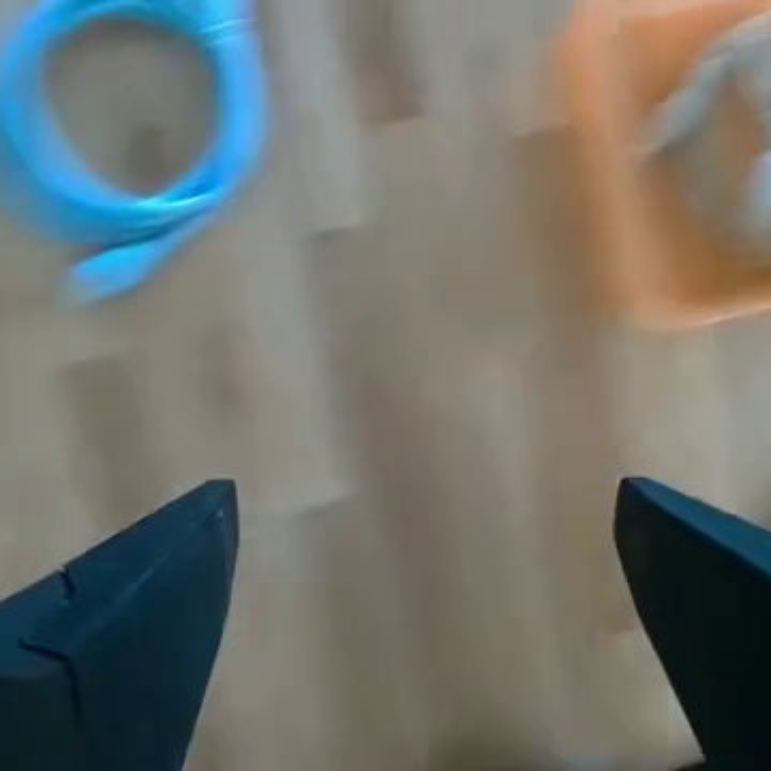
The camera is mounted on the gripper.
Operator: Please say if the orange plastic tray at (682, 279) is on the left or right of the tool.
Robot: My answer: right.
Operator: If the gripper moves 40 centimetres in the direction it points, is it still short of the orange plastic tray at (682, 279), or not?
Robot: No.
